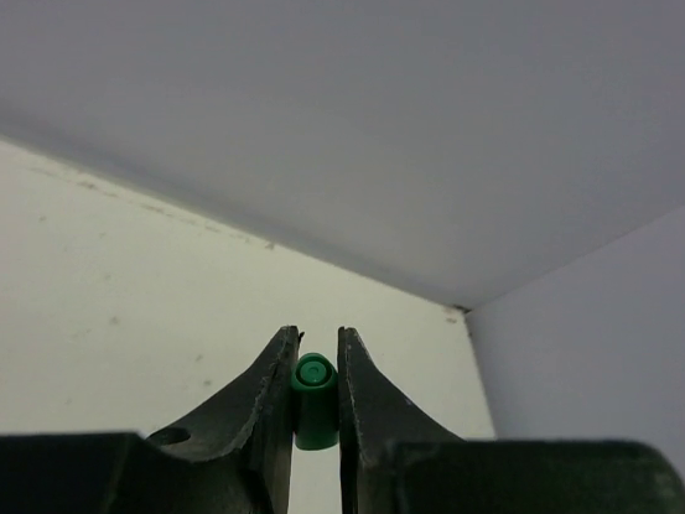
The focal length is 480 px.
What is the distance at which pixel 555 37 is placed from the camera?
1.480 feet

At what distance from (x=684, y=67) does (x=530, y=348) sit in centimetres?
51.9

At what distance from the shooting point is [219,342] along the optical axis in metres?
0.524

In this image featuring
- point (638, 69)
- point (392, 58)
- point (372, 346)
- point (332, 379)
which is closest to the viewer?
point (332, 379)

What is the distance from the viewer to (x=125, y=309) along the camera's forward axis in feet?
1.542

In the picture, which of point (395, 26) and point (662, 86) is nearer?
point (395, 26)

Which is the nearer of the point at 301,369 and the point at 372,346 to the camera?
the point at 301,369

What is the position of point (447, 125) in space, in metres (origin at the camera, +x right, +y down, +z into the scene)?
(0.117, -0.146, 0.533)

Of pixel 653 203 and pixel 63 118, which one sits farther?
pixel 653 203

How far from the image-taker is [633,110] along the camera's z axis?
21.52 inches

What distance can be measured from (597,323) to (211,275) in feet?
2.065

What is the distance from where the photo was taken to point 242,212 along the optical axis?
619 millimetres

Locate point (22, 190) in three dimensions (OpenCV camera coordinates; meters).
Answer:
(-0.301, -0.063, 0.457)

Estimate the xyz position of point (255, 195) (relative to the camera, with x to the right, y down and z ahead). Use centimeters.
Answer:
(-10.6, -7.6, 59.7)

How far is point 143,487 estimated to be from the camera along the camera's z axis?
0.038m

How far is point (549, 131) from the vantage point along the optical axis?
1.837 ft

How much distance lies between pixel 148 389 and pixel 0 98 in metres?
0.297

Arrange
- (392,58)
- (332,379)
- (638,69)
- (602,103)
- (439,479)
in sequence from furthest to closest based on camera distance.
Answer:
(602,103) > (638,69) > (392,58) > (332,379) > (439,479)

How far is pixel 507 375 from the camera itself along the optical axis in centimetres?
88.2

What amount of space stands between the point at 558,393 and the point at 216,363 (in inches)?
23.29

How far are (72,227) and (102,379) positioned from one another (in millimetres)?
154

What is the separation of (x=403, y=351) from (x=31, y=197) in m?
0.520

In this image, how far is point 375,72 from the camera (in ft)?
1.517
